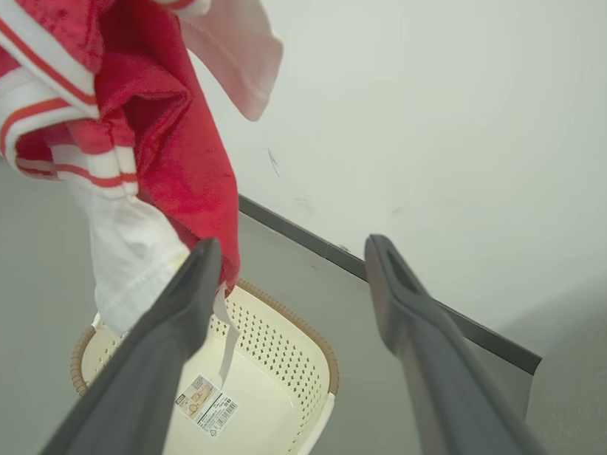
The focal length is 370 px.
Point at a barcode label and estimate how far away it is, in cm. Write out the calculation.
Location: (206, 405)
Opposite edges: (187, 388), (227, 423)
Apparent span = √((227 − 187)² + (423 − 388)²) = 53 px
Physical span ≈ 7.9 cm
Depth = focal length × physical span ÷ apparent span = 370 × 7.9 ÷ 53 = 55.2 cm
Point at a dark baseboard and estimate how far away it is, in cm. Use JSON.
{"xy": [334, 253], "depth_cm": 73.1}
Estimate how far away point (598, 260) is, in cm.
44.8
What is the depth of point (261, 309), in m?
0.516
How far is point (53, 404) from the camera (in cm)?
51.0
